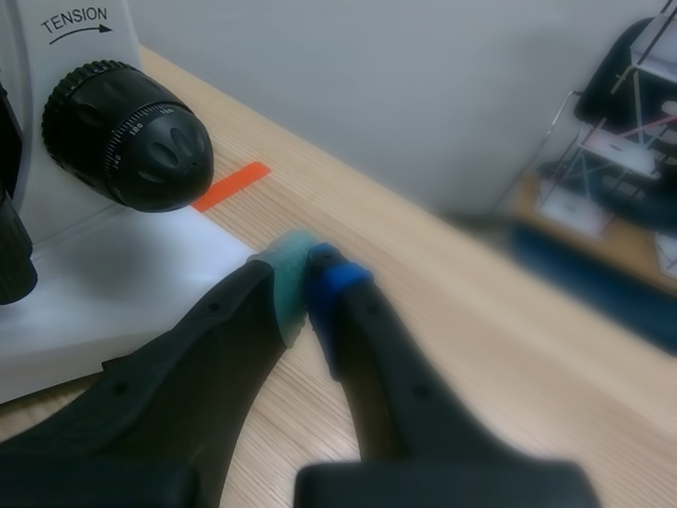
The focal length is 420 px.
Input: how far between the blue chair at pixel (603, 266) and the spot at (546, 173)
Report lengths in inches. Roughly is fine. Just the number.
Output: 11
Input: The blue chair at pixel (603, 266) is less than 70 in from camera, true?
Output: yes
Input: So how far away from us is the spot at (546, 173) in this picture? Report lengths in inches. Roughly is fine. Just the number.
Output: 41
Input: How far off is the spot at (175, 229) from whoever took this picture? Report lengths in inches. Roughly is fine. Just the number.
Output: 9
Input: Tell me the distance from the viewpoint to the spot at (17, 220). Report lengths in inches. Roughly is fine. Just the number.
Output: 6
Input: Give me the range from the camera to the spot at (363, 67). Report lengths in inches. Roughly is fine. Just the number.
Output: 39
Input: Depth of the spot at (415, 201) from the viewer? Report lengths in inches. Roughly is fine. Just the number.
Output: 53
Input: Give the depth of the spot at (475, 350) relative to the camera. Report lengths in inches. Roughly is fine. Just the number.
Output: 12
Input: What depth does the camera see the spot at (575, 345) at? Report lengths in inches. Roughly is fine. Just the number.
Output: 13
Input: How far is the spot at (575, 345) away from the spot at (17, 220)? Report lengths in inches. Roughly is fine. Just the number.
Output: 14
